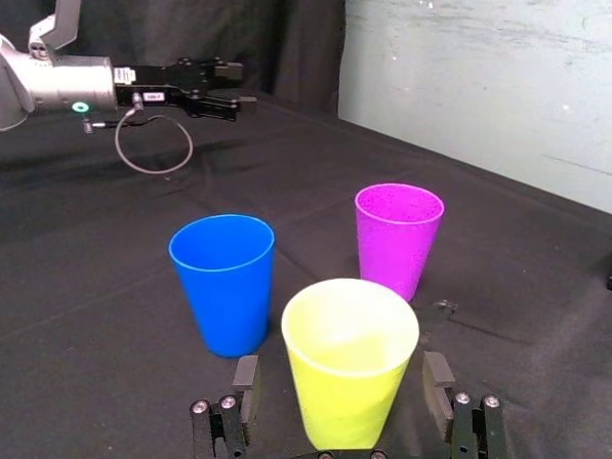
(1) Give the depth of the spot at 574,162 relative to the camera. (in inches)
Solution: 27.0 in
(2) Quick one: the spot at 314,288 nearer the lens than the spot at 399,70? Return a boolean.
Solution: true
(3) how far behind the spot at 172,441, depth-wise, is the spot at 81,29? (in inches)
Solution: 21.5 in
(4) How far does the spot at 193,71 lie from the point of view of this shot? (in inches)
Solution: 18.5 in
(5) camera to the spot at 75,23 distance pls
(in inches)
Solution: 15.0 in
